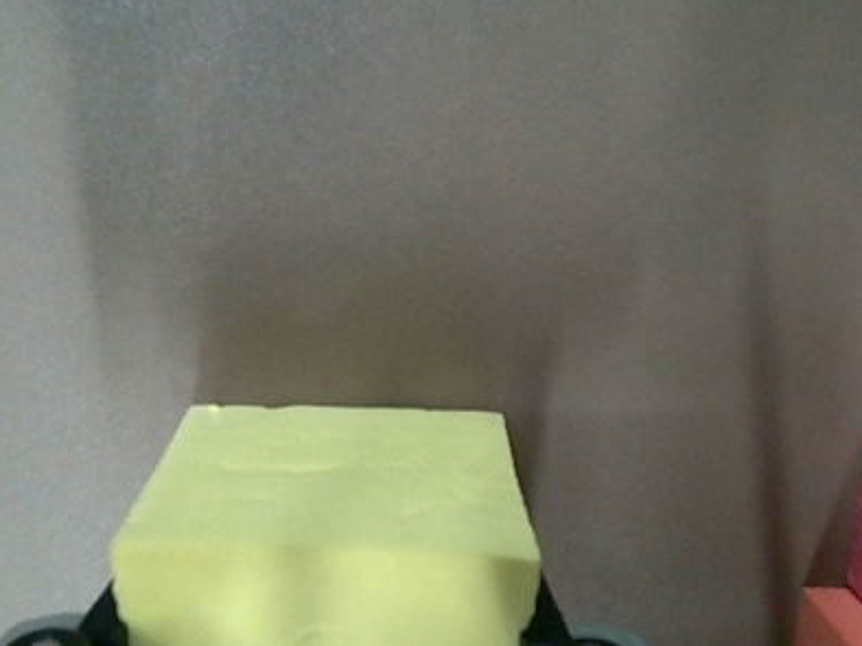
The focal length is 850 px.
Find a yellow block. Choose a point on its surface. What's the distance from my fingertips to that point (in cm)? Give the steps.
Where the fingertips would meet: pixel (336, 601), depth ~ 16.4 cm
Yellow block: pixel (327, 566), depth ~ 12.1 cm
Ahead = object depth - fingertip depth = 12.1 - 16.4 = -4.3 cm
Right of the fingertips ~ 0.1 cm
Down from the fingertips ~ -2.2 cm
Distance = sqrt(ahead**2 + right**2 + down**2) = sqrt((-4.3)**2 + 0.1**2 + (-2.2)**2) = 4.8 cm
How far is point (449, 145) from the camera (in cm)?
16.7
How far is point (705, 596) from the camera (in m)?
0.19
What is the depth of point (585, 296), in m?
0.17
